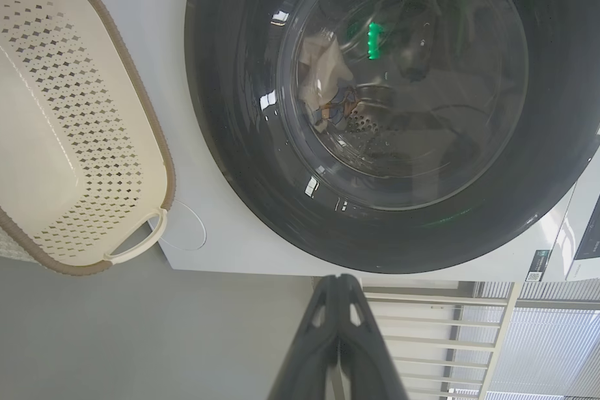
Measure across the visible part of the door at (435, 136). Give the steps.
Actual size ≈ 43.6 cm
Edge pixels: (204, 136), (599, 136)
Size in pixels = 599 - 204 = 395 px
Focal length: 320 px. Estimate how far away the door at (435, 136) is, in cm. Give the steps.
Depth = focal length × actual size / size in pixels = 320 × 43.6 / 395 = 35.3 cm
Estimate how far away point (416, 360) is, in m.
1.432
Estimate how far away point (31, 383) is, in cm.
36.1
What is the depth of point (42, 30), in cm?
32.6
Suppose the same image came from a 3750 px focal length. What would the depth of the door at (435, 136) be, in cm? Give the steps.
Depth = focal length × actual size / size in pixels = 3750 × 43.6 / 395 = 413.9 cm
